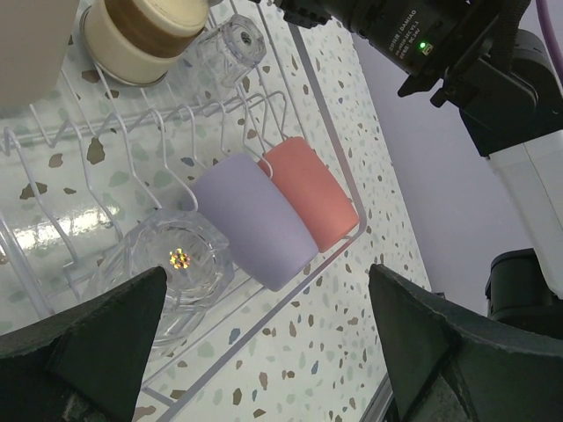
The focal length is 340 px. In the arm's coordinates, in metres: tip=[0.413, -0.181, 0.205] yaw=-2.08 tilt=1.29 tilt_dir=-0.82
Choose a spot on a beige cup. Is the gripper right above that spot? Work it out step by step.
Beige cup: at (135, 37)
Spot straight below the gripper: (183, 283)
Offset right in the image ≈ -0.035 m
Offset up in the image ≈ 0.179 m
Image right, in the arm's axes = (cos(yaw), sin(yaw)) = (cos(-2.08), sin(-2.08)) = (-0.487, -0.873)
Image up, in the arm's axes = (-sin(yaw), cos(yaw)) = (0.873, -0.487)
Move = offset right × image right + offset up × image up = -0.035 × (-0.487, -0.873) + 0.179 × (0.873, -0.487) = (0.173, -0.057) m
Goal = tip + move = (0.413, -0.181) + (0.173, -0.057) = (0.586, -0.238) m
Distance to move = √(0.173² + (-0.057)²) = 0.182 m
Lined up (within 0.02 m)? 0.182 ≥ 0.02, so no
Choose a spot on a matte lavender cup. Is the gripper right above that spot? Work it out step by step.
Matte lavender cup: at (273, 245)
Spot straight below the gripper: (183, 283)
Offset right in the image ≈ 0.081 m
Offset up in the image ≈ 0.036 m
Image right, in the arm's axes = (cos(yaw), sin(yaw)) = (cos(-2.08), sin(-2.08)) = (-0.487, -0.873)
Image up, in the arm's axes = (-sin(yaw), cos(yaw)) = (0.873, -0.487)
Move = offset right × image right + offset up × image up = 0.081 × (-0.487, -0.873) + 0.036 × (0.873, -0.487) = (-0.008, -0.088) m
Goal = tip + move = (0.413, -0.181) + (-0.008, -0.088) = (0.405, -0.269) m
Distance to move = √((-0.008)² + (-0.088)²) = 0.088 m
Lined up (within 0.02 m)? 0.088 ≥ 0.02, so no
